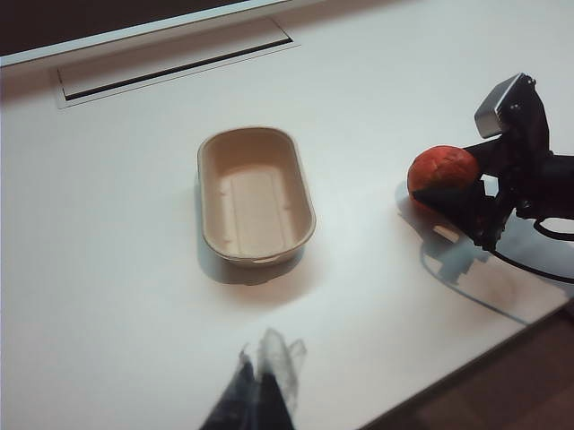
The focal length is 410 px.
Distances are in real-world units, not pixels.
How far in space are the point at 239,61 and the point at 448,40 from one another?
0.363 meters

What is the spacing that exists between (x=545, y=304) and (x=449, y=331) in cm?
10.5

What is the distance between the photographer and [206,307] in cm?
39.8

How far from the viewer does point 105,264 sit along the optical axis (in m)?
0.427

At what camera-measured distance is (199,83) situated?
0.629m

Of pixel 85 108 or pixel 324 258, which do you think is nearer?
pixel 324 258

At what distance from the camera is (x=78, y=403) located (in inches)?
13.51

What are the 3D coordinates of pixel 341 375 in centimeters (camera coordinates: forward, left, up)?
(35.8, -4.1, -14.0)

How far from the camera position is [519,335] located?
0.388m

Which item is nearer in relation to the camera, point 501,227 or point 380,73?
point 501,227

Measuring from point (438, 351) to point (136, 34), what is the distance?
0.694 metres

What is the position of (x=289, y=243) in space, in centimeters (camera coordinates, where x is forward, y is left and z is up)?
(44.2, 0.6, -2.9)

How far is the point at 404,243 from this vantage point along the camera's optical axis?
44.6 cm

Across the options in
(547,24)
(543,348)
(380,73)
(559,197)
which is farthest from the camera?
(543,348)

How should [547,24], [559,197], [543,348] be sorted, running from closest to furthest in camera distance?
[559,197] < [547,24] < [543,348]

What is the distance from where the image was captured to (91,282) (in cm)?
41.4

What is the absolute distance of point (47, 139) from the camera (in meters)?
0.549

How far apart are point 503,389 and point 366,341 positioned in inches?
35.64

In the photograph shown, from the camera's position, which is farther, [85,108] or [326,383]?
[85,108]

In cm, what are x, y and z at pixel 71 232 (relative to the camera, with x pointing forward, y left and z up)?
(45.3, 24.7, -1.8)

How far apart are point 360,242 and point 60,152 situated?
0.402m

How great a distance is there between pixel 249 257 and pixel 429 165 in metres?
0.210

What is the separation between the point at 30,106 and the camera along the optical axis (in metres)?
0.592
